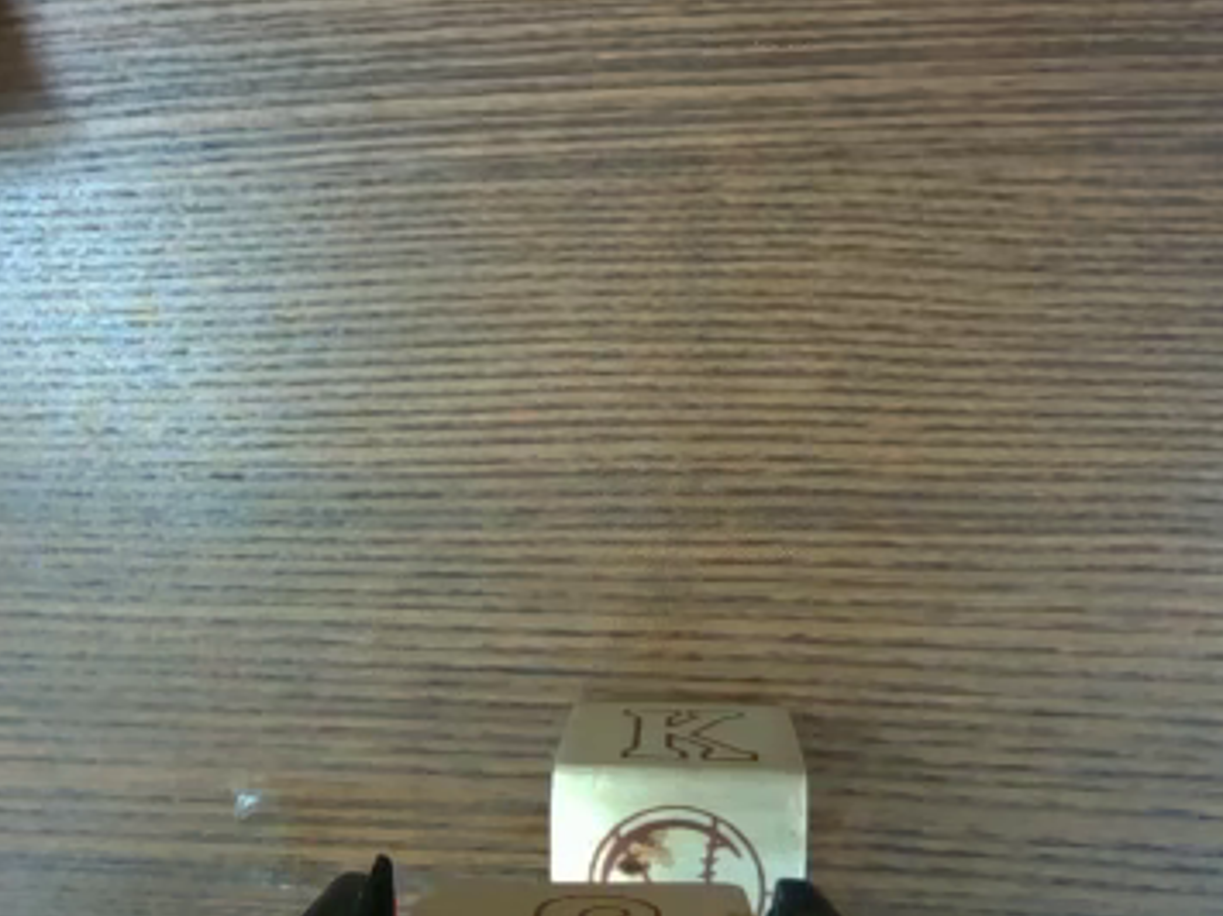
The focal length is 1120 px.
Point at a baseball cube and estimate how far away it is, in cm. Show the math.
Position in the image: (680, 773)
Endpoints: (551, 801), (803, 812)
Span in pixels = sqrt((803 - 551)^2 + (812 - 801)^2) = 252 px
Real span ≈ 3.0 cm
Depth = focal length * real span / span in pixels = 1120 * 3.0 / 252 = 13.3 cm
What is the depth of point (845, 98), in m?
0.15
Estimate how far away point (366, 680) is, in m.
0.17
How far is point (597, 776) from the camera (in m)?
0.14
